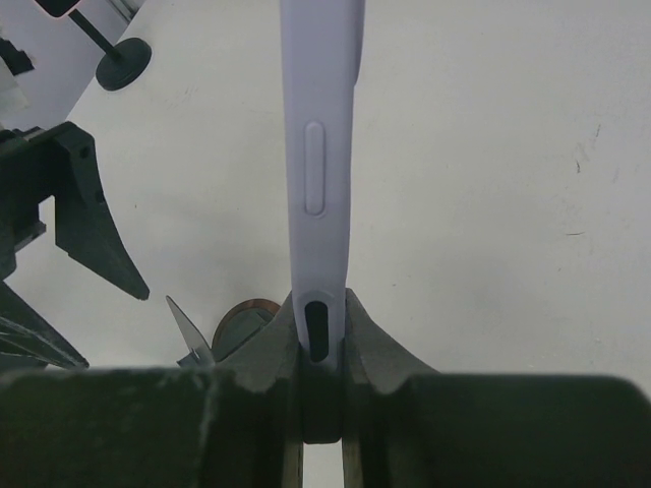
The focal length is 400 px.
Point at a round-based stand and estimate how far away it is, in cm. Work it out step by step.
Position in the image: (114, 73)
Endpoints: (101, 86), (145, 42)
Size in the image = √((145 - 101)² + (86 - 42)²) = 62 px
True size ≈ 11.1 cm
Depth = focal length · true size / size in the image = 400 · 11.1 / 62 = 71.6 cm
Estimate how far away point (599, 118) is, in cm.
37.3
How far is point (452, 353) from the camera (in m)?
0.34
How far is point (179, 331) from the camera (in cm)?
44.0
